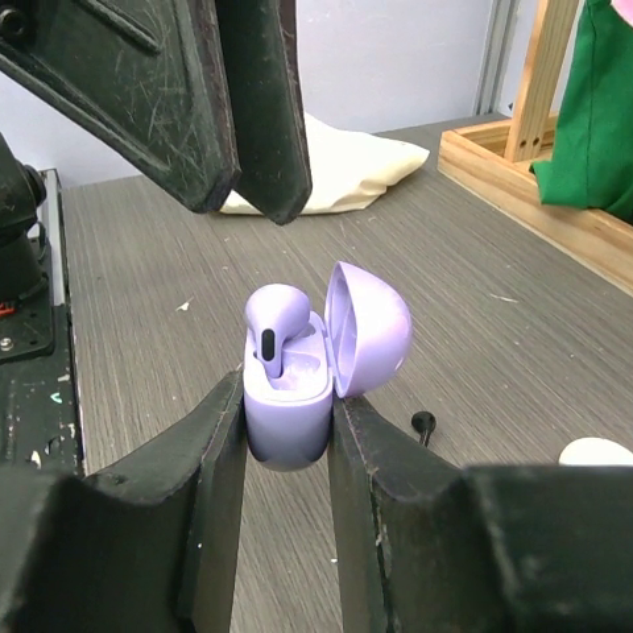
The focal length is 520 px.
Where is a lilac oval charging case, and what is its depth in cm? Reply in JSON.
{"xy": [350, 352], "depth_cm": 11.6}
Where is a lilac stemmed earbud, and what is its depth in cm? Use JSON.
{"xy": [277, 306], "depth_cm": 12.7}
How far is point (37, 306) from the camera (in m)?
0.47
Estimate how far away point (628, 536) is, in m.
0.03
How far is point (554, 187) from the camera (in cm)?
49.7
